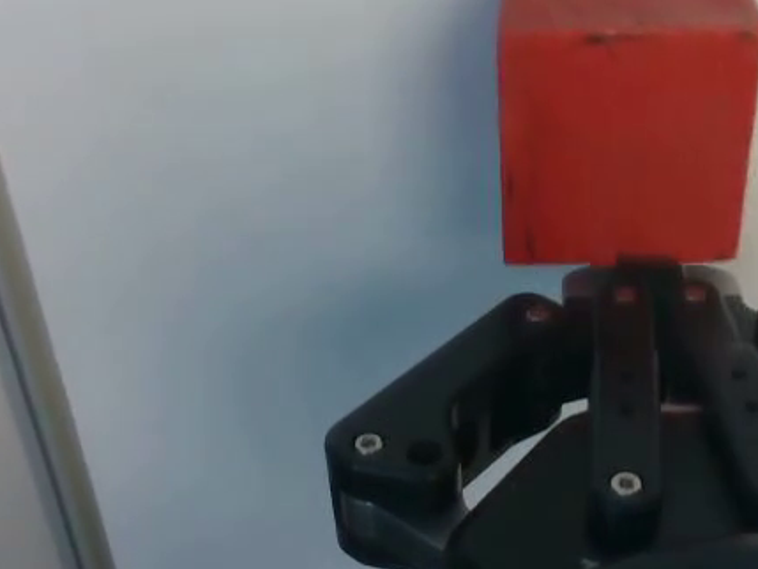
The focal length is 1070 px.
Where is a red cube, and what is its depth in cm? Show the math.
Pixel: (628, 106)
Endpoints: (499, 109), (755, 109)
Size in the image = 755 − 499 = 256 px
Real size ≈ 4.2 cm
Depth = focal length × real size / size in the image = 1070 × 4.2 / 256 = 17.6 cm
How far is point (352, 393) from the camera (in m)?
0.320
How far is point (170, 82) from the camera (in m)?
0.260
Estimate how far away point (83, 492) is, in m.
0.349
